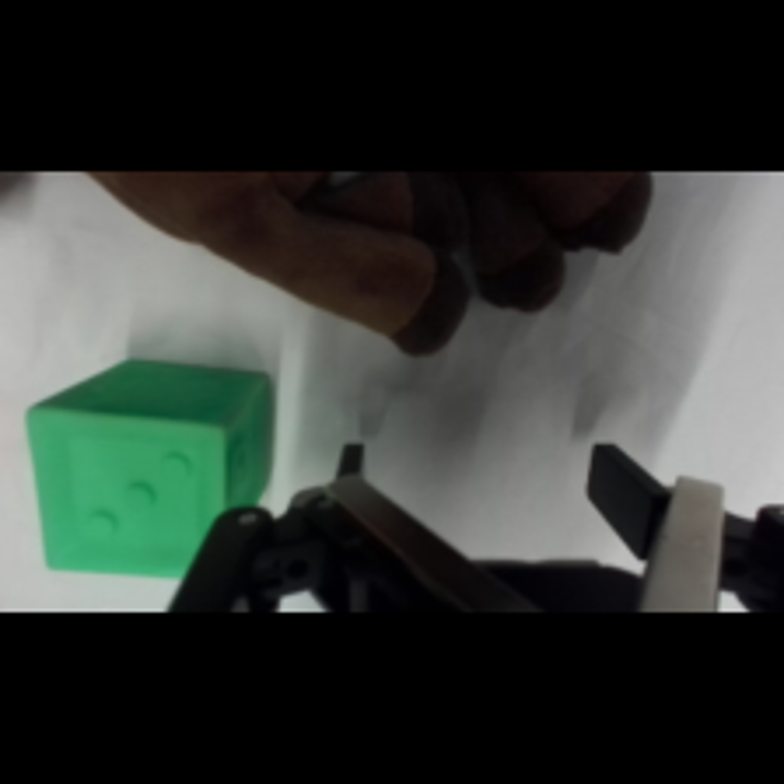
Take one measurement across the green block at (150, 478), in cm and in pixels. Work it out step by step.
Actual span ≈ 7.0 cm
Opposite edges: (150, 365), (150, 575)
Apparent span = 575 - 365 = 210 px
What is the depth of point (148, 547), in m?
0.129
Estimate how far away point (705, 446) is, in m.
0.183
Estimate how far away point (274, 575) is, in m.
0.099
